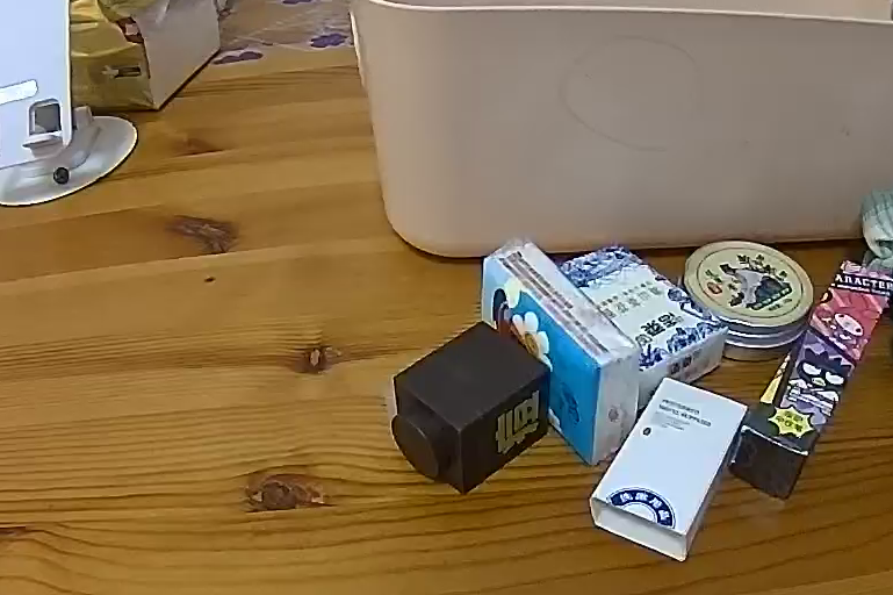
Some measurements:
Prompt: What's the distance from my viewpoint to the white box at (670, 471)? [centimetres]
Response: About 27.0 cm

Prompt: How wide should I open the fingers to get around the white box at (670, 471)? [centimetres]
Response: About 3.2 cm

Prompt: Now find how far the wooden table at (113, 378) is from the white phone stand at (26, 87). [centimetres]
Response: About 18.3 cm

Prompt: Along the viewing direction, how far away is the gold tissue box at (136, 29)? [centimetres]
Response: About 43.3 cm

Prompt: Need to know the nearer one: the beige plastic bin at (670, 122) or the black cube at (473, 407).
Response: The black cube

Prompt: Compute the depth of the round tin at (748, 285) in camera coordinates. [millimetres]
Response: About 326 mm

